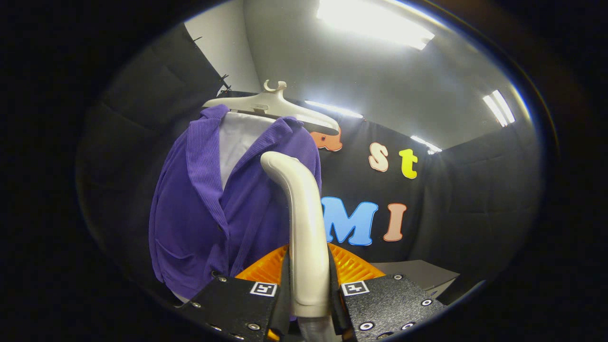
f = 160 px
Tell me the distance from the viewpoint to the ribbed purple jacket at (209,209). Approximately 210 millimeters.
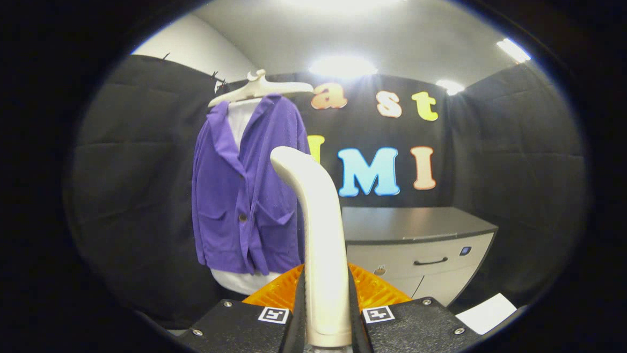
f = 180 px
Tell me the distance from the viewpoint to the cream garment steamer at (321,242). Approximately 111 millimeters.
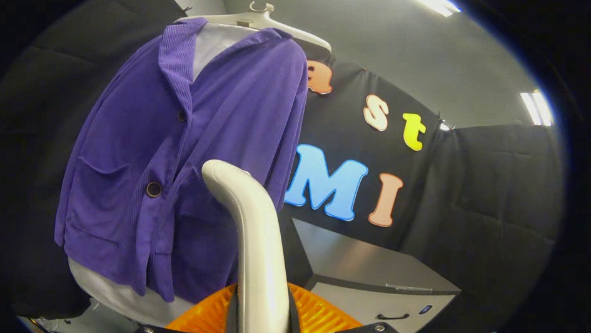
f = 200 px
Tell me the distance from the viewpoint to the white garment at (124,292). Approximately 181 millimeters.
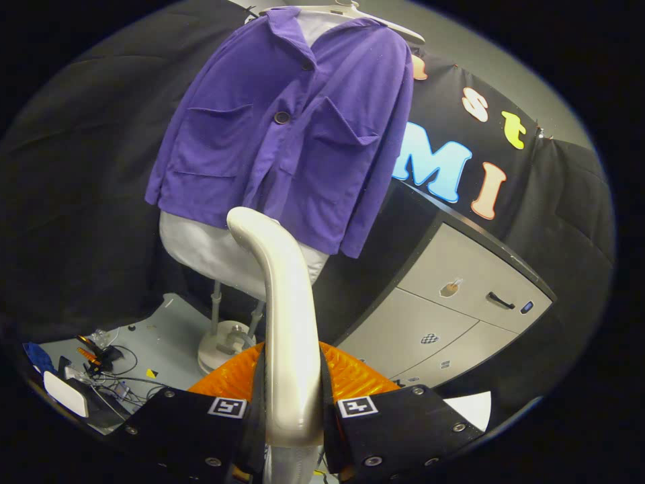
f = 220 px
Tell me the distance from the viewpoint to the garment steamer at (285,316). Approximately 112 millimeters.
